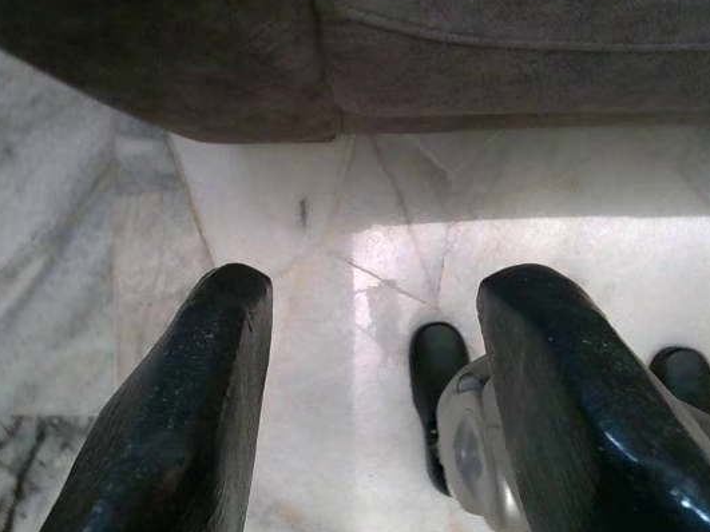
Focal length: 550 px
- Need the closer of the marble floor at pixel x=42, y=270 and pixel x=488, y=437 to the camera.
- pixel x=488, y=437
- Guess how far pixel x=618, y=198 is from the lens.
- 64.8 cm
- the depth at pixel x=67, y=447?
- 67.2 cm
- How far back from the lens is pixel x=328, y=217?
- 66.0 cm
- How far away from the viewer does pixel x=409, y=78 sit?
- 32.6 cm
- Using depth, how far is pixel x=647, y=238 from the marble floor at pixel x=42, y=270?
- 74.4 cm
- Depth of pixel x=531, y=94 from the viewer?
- 34.6 cm
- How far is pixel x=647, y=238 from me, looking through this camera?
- 64.5 cm
